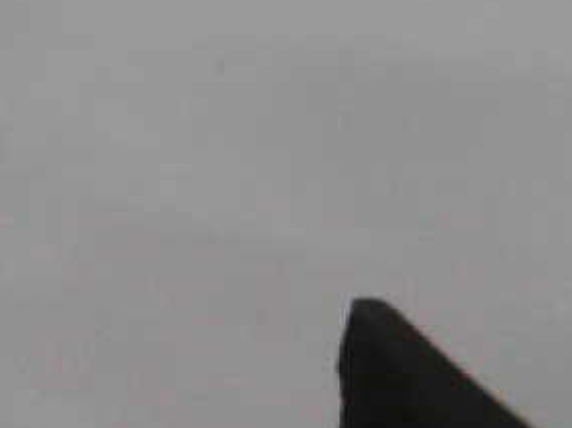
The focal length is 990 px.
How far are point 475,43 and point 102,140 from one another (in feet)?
0.37

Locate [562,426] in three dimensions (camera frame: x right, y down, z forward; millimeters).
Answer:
(67, 52, 262)

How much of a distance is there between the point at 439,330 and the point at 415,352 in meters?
0.17

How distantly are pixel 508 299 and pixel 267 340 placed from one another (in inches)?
2.52

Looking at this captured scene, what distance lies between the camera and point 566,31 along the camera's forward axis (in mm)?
270

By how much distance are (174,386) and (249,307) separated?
0.101 feet

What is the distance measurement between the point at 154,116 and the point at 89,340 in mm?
69

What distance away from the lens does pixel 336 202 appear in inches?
10.98

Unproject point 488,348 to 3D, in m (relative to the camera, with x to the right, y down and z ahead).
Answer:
(0.051, 0.034, 0.267)

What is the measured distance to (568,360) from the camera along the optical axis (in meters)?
0.26

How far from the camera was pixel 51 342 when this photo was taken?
0.29 metres

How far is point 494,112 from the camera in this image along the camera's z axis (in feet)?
0.89

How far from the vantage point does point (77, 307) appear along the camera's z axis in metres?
0.29

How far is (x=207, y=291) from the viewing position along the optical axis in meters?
0.28

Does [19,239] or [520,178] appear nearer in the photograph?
[520,178]

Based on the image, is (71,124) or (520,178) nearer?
(520,178)

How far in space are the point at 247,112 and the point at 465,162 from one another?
62 mm

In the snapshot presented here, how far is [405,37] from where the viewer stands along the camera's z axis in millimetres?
279

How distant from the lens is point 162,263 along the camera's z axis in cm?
28.8

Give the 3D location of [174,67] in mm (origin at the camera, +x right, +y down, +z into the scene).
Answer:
(-33, -44, 293)
